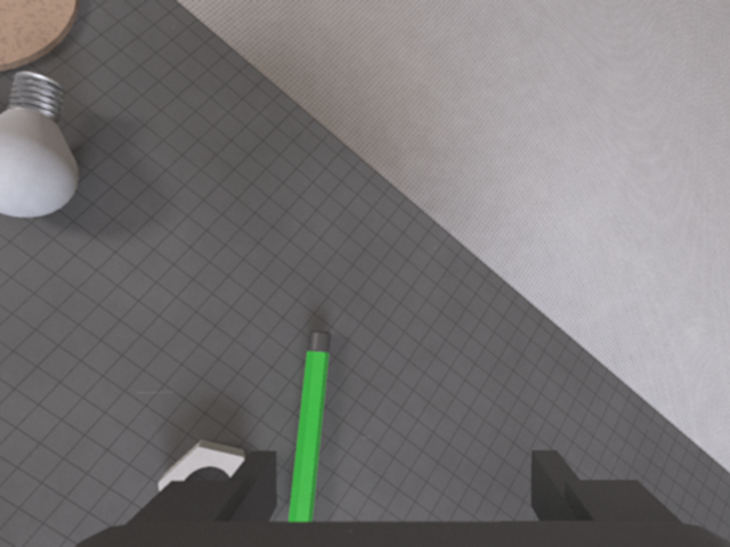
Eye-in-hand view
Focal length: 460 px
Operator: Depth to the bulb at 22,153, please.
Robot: around 6.6 inches
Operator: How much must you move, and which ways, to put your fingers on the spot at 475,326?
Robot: right by 1.6 inches; up by 1.1 inches; forward by 4.6 inches
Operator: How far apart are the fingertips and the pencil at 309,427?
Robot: around 3.2 inches
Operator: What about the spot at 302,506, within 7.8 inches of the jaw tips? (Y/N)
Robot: Y
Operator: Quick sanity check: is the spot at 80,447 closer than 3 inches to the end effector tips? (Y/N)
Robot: N
